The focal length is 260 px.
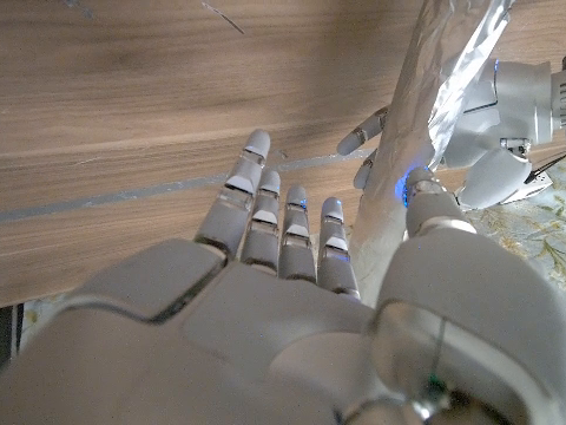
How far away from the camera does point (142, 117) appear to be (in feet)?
0.999

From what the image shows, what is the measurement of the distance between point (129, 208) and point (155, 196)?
0.139 feet

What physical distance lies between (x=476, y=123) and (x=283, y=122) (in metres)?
0.218

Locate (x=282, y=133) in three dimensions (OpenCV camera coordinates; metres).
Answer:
(0.002, -0.097, 0.360)

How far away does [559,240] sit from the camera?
57.8cm

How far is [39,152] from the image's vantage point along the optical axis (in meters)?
0.318

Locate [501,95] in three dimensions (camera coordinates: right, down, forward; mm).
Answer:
(184, -92, 197)

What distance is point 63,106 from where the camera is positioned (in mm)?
283

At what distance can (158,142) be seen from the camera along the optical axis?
33.5 cm

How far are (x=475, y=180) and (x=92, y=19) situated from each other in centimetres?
33.9

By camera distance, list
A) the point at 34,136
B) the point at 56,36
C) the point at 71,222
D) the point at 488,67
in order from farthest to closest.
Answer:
1. the point at 71,222
2. the point at 34,136
3. the point at 56,36
4. the point at 488,67

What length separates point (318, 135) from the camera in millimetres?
376

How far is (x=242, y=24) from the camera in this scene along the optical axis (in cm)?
24.7

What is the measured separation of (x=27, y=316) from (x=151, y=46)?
1.946 ft

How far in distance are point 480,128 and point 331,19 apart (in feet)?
0.560

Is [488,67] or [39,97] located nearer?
[488,67]

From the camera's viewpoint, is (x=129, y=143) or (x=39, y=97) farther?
(x=129, y=143)

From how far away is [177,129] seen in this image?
0.324 m

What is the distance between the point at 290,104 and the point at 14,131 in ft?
0.874

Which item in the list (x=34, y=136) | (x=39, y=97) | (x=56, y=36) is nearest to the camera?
(x=56, y=36)

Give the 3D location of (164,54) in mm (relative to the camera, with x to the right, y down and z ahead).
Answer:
(-103, -130, 259)

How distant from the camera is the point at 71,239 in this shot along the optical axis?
44.8 centimetres

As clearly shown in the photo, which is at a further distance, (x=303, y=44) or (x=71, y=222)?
(x=71, y=222)
